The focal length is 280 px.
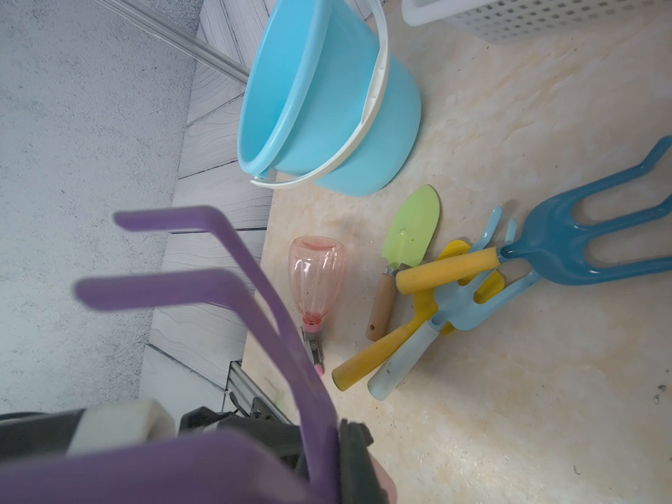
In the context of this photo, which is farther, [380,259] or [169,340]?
[169,340]

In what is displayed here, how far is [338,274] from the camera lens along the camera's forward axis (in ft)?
1.329

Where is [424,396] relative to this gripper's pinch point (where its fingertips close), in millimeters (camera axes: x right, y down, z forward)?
(91, 85, 194)

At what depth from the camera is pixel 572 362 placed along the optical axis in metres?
0.200

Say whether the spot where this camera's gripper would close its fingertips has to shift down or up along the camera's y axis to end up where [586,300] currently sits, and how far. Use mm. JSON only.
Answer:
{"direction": "up", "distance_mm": 23}

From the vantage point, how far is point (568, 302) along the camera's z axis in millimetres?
210

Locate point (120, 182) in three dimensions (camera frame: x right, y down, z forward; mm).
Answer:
(-473, -140, 625)

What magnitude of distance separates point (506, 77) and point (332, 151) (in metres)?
0.183

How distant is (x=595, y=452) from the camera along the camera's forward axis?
0.181 metres

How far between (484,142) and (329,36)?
0.174 meters

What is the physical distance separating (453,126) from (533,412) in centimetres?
27.1

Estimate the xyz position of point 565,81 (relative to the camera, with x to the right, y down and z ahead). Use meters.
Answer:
(0.191, -0.131, 0.243)

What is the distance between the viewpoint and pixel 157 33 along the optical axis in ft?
2.105

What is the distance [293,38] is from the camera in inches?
14.98

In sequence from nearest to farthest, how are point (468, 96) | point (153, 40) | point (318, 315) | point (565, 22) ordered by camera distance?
1. point (565, 22)
2. point (468, 96)
3. point (318, 315)
4. point (153, 40)

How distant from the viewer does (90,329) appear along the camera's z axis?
1.964ft

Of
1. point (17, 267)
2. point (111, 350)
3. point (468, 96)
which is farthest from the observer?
point (111, 350)

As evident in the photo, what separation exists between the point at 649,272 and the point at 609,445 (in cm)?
10.6

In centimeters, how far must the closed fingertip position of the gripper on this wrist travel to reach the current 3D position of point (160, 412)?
6.5

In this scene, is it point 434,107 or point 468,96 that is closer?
point 468,96

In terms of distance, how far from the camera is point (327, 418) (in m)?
0.090

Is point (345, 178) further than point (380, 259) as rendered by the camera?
No

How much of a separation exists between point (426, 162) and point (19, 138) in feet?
2.407

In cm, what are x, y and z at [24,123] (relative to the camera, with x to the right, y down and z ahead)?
(-58.6, -22.6, 54.2)

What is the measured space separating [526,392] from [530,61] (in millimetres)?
273

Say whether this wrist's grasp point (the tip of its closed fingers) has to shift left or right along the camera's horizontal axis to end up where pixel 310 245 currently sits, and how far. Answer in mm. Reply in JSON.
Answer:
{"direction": "left", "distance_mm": 36}

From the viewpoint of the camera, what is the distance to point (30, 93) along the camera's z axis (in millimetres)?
547
